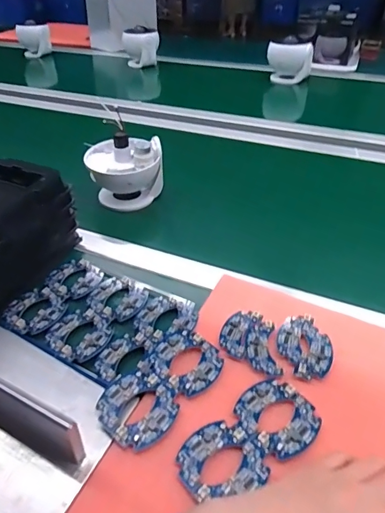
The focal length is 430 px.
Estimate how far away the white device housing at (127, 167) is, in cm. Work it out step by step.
Opposite edges: (123, 132), (123, 212)
Physical size ≈ 12.9 cm
Size in the image = 212 − 132 = 80 px
Distance = focal length × physical size ÷ size in the image = 430 × 12.9 ÷ 80 = 69.3 cm
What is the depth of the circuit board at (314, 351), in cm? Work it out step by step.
Opposite edges: (305, 316), (305, 380)
Physical size ≈ 6.5 cm
Size in the image = 380 − 316 = 64 px
Distance = focal length × physical size ÷ size in the image = 430 × 6.5 ÷ 64 = 43.7 cm
